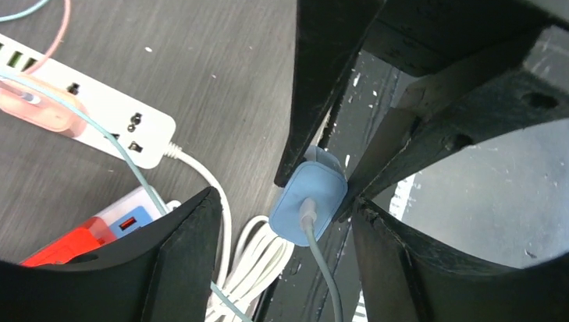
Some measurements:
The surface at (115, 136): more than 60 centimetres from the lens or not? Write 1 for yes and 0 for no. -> 0
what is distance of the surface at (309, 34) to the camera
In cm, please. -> 9.8 centimetres
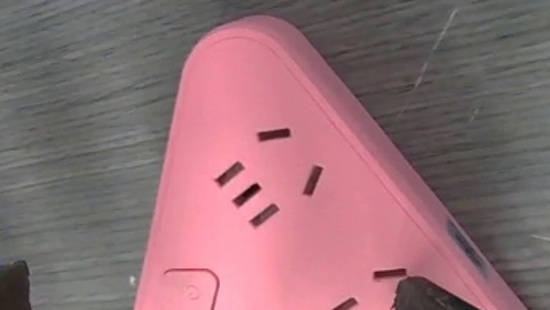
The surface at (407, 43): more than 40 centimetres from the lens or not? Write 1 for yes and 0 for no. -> 0
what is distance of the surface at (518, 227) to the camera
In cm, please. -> 17.4 centimetres
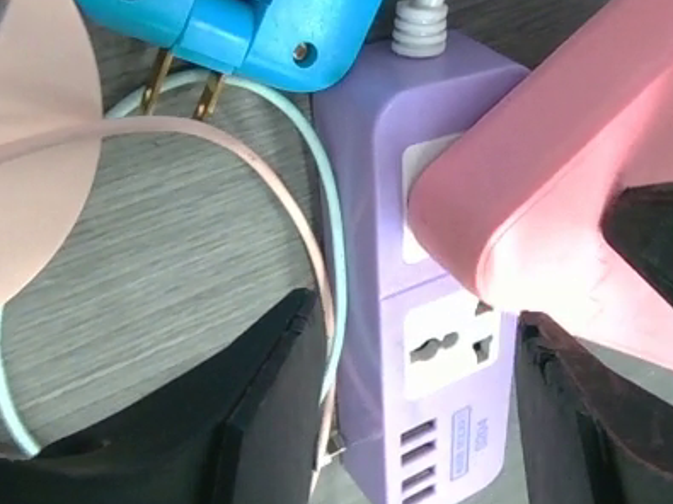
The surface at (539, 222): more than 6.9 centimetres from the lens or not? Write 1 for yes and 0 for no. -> 1
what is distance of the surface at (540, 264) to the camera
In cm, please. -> 16.2 centimetres
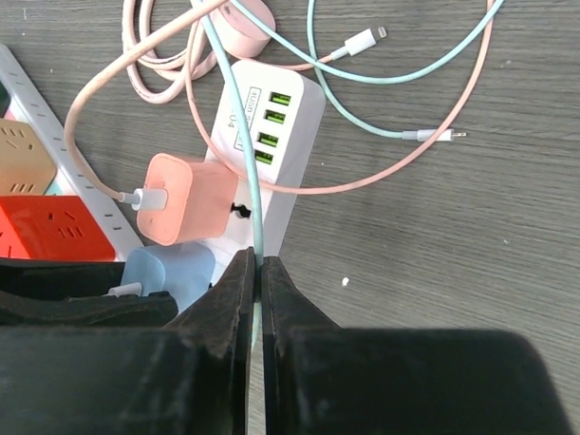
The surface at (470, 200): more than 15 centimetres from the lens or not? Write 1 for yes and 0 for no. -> 1
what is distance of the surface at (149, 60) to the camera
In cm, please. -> 27.3 centimetres
